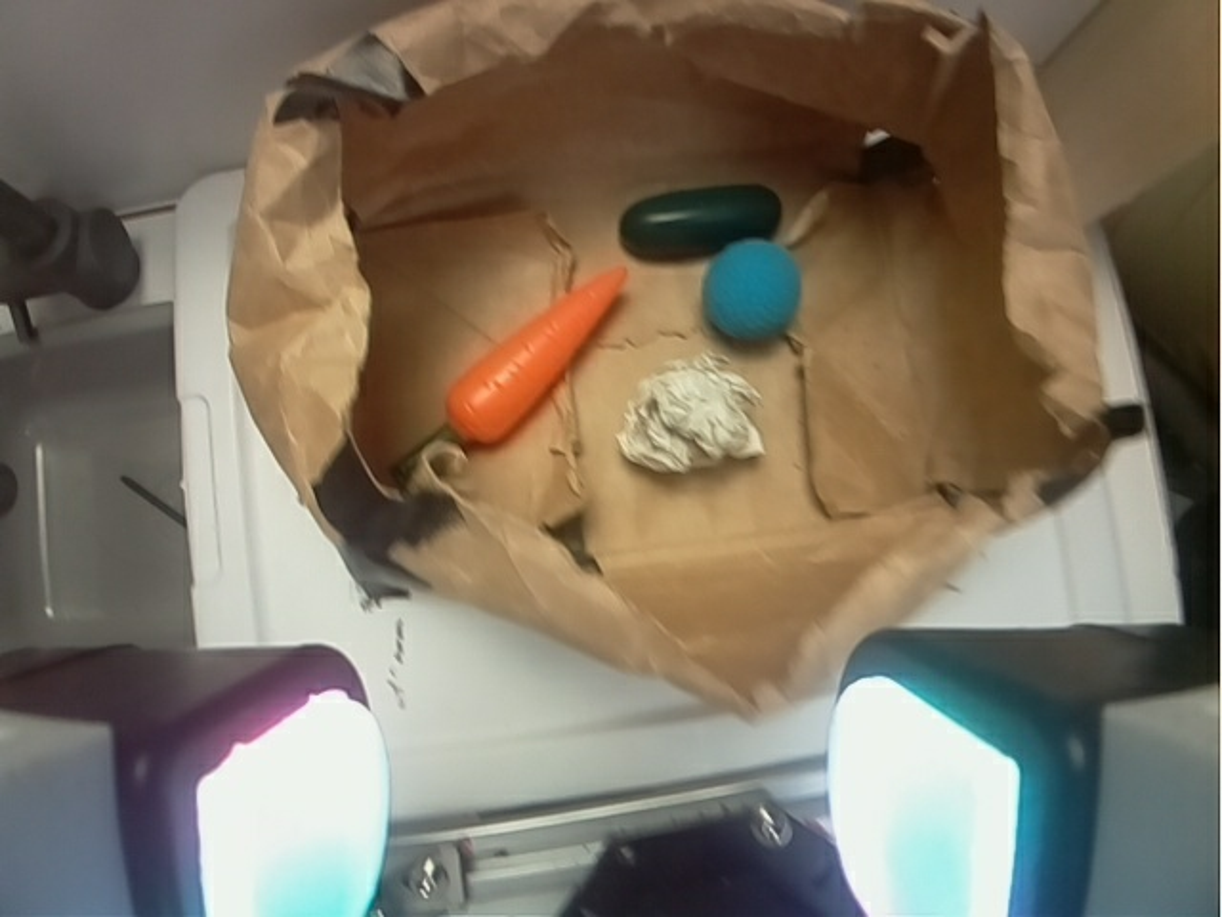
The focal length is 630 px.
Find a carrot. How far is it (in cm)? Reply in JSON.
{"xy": [493, 396], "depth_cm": 24.5}
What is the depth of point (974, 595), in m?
0.260
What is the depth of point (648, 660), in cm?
14.1
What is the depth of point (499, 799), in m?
0.249
